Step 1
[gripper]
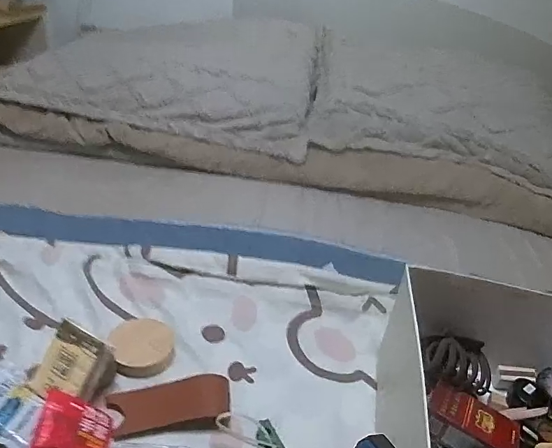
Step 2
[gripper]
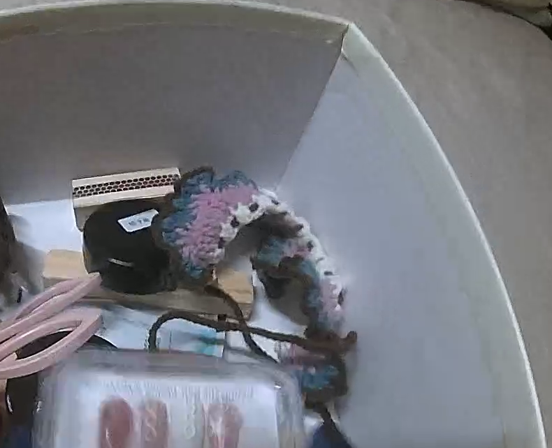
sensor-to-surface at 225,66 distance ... 15.2 cm.
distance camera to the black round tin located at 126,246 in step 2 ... 16.1 cm.
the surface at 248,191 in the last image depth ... 18.9 cm.
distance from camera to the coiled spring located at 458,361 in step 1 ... 35.7 cm.
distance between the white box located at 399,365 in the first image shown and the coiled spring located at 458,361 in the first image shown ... 8.2 cm.
